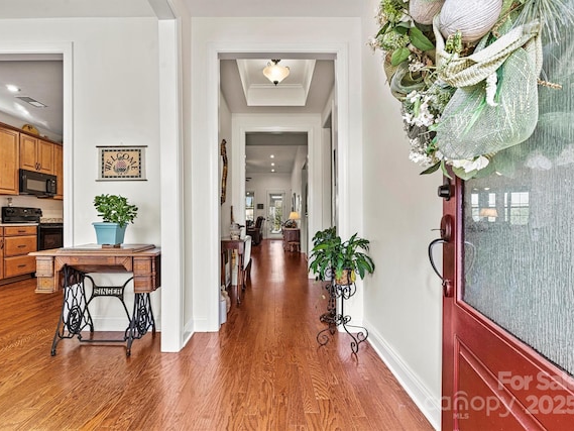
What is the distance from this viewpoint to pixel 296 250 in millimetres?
9243

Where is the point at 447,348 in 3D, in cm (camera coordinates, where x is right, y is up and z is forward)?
(55, -46, 112)

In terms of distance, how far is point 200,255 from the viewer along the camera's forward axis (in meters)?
2.77

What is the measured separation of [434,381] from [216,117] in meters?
2.44

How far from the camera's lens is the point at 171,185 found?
236 centimetres

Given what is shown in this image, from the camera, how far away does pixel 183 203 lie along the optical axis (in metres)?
2.49

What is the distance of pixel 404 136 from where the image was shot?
1848mm

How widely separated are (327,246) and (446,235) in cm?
138

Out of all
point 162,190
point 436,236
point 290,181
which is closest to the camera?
point 436,236

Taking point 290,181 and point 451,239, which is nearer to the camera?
point 451,239

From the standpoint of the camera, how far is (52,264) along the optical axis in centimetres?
224

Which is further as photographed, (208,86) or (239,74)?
(239,74)

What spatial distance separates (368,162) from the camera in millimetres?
2589

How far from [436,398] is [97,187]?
9.62 ft

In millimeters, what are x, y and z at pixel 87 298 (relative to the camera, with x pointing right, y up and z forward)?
(-1786, -738, 2825)

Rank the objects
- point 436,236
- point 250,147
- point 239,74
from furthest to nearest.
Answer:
point 250,147 → point 239,74 → point 436,236

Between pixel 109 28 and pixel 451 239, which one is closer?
pixel 451 239

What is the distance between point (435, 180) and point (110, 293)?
2540mm

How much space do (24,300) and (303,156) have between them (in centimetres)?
673

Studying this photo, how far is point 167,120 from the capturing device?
7.70 feet

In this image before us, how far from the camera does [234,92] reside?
14.2 feet

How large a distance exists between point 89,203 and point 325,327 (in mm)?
2372

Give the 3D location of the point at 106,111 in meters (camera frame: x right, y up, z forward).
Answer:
(-1.61, 0.92, 2.81)
